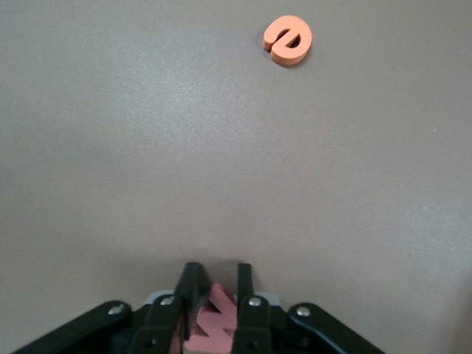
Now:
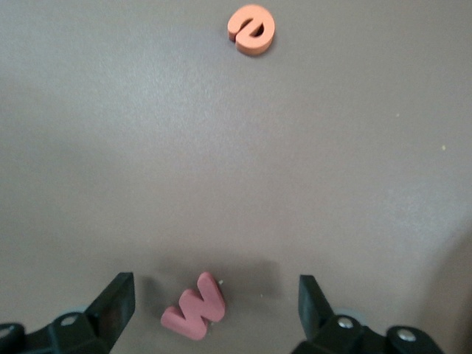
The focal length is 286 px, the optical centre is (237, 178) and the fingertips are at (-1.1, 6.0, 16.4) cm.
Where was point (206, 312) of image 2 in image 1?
[226, 323]
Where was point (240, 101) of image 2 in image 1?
[273, 111]
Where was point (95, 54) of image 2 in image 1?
[129, 60]
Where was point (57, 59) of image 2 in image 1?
[92, 64]
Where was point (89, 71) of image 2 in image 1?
[123, 77]
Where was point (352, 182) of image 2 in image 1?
[386, 198]
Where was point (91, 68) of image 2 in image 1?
[124, 74]
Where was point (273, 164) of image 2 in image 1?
[306, 177]
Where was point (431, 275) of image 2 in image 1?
[467, 297]
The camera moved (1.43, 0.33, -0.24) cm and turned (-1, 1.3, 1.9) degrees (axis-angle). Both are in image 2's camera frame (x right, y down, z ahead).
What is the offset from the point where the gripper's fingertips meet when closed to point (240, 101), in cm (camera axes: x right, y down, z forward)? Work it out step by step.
In image 1: (273, 111)
Lens distortion: small
With the camera's turn undone = (273, 111) rotated by (1, -1.3, -1.9) degrees = (264, 105)
Disparity in x = 264 - 240 = 24 px
Pixels from centre = 264 - 237 = 27 px
Depth = (focal length × move right - pixels from centre × move ahead) / disparity = (286 × 1.43 - 27 × (-0.24)) / 24 = (408.98 - (-6.48)) / 24 = 415.46 / 24 = 17.3 cm
Right of the camera = (x - centre x) × depth / focal length = (240 - 237) × 17.3 / 286 = 0.2 cm
Down from the camera = (y - centre y) × depth / focal length = (101 - 178) × 17.3 / 286 = -4.7 cm
From the fingertips = (right, down, depth) - fingertips = (0.2, -4.7, 17.3) - (-1.1, 6.0, 16.4) = (1.3, -10.7, 0.9) cm
Would the fingertips close on that exact spot? no
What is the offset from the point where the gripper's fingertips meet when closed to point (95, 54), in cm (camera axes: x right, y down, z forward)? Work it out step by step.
In image 1: (129, 60)
Lens distortion: small
With the camera's turn undone = (129, 60) rotated by (1, -1.3, -1.9) degrees = (117, 57)
Disparity in x = 117 - 95 = 22 px
Pixels from centre = 117 - 237 = -120 px
Depth = (focal length × move right - pixels from centre × move ahead) / disparity = (286 × 1.43 - (-120) × (-0.24)) / 22 = (408.98 - 28.8) / 22 = 380.18 / 22 = 17.3 cm
Right of the camera = (x - centre x) × depth / focal length = (95 - 237) × 17.3 / 286 = -8.6 cm
Down from the camera = (y - centre y) × depth / focal length = (54 - 178) × 17.3 / 286 = -7.5 cm
From the fingertips = (right, down, depth) - fingertips = (-8.6, -7.5, 17.3) - (-1.1, 6.0, 16.4) = (-7.5, -13.5, 0.9) cm
Would the fingertips close on that exact spot? no
